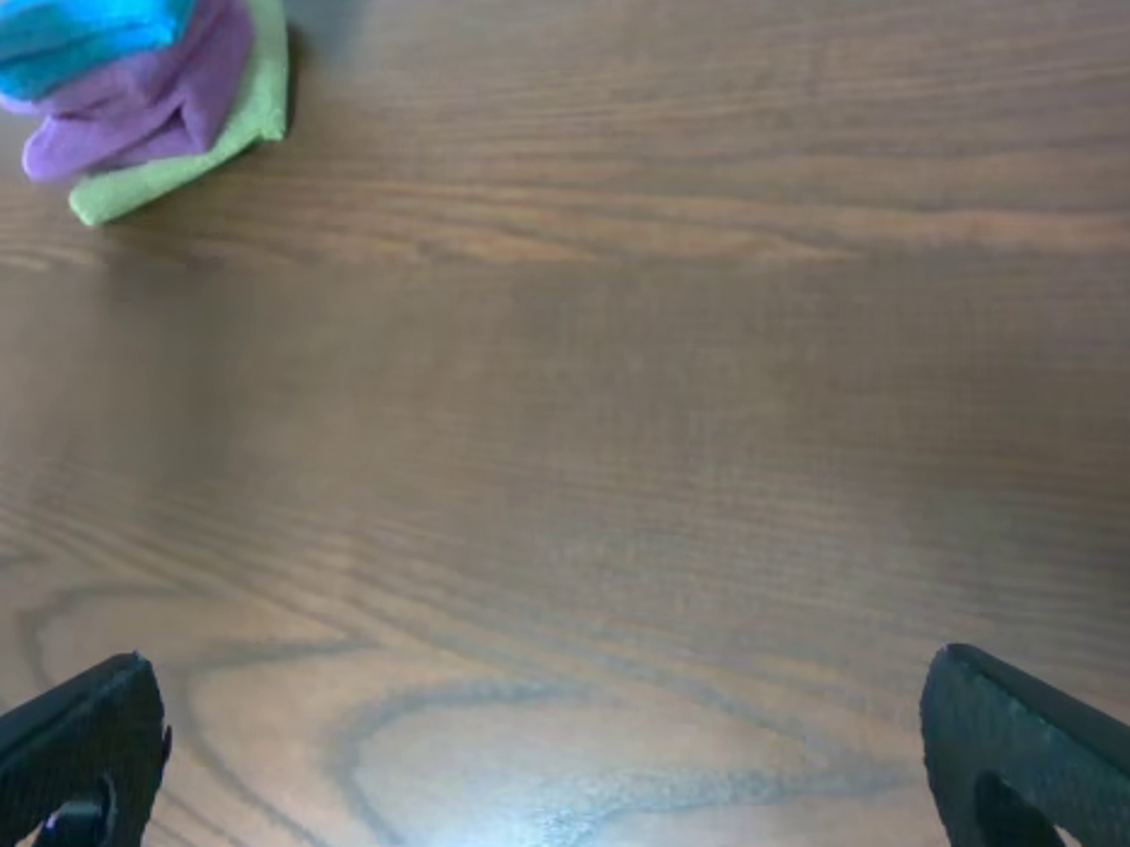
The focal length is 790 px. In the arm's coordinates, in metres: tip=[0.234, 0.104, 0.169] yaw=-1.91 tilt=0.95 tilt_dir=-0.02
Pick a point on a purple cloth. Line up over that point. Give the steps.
Purple cloth: pixel (124, 85)
Spot straight below the gripper: (758, 774)
Error right in the image: about -0.278 m
Error up in the image: about 0.335 m
Image right, in the arm's axes = (cos(yaw), sin(yaw)) = (cos(-1.91), sin(-1.91)) = (-0.333, -0.943)
Image up, in the arm's axes = (-sin(yaw), cos(yaw)) = (0.943, -0.333)
Move = error right * image right + error up * image up = -0.278 * (-0.333, -0.943) + 0.335 * (0.943, -0.333) = (0.408, 0.151) m
Target = tip + move = (0.234, 0.104) + (0.408, 0.151) = (0.642, 0.255) m
Distance to move = sqrt(0.408^2 + 0.151^2) = 0.435 m
Lined up to begin with (within 0.02 m)? 0.435 >= 0.02, so no
